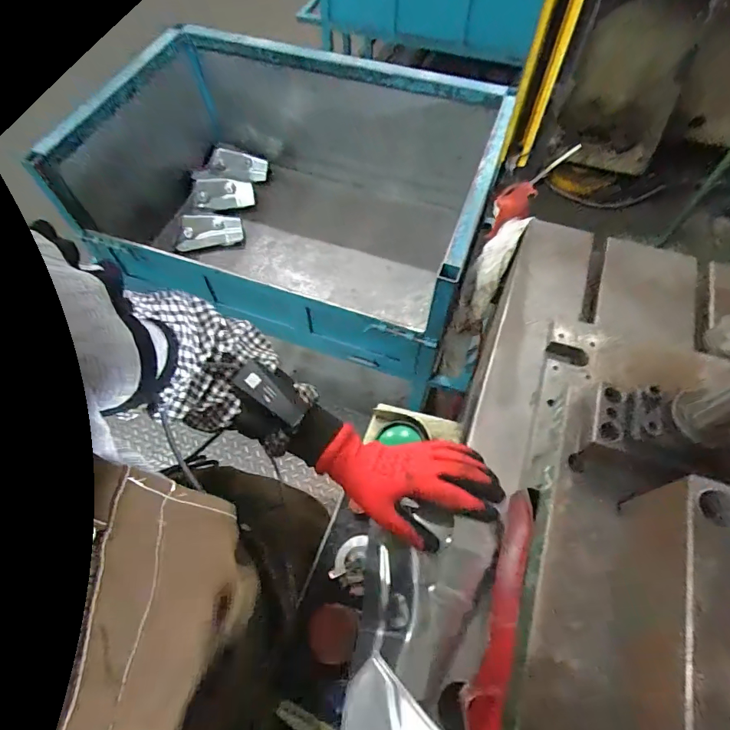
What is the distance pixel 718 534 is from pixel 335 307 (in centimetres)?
79.5

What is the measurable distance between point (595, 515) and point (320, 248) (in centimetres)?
110.7

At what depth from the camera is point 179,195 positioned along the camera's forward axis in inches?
54.89

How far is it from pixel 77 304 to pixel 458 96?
1.182 metres

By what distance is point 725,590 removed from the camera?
30.3cm

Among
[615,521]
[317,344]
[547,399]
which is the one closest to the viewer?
[615,521]

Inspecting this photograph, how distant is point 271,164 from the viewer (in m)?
1.440

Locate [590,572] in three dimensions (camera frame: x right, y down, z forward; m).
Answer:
(0.202, 0.186, 0.390)

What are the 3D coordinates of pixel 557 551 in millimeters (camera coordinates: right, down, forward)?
(179, 174, 406)

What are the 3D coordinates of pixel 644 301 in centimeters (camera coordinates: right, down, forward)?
(45.8, -10.4, 71.4)

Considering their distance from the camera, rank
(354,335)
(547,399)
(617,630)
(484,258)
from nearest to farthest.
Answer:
(617,630) → (547,399) → (484,258) → (354,335)

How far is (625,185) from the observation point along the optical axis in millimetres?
2337

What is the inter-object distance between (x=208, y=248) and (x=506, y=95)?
0.911 metres

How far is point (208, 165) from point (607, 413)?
1.452 m

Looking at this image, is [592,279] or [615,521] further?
[592,279]

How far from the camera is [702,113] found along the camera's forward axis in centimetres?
203.1

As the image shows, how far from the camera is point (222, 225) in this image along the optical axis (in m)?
1.307

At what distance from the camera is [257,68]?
1184 millimetres

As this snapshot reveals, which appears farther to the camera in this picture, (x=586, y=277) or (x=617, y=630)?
(x=586, y=277)

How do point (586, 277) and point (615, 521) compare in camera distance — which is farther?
point (586, 277)

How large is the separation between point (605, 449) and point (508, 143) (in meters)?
0.594

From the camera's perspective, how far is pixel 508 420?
617 millimetres

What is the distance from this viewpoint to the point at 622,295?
28.38 inches
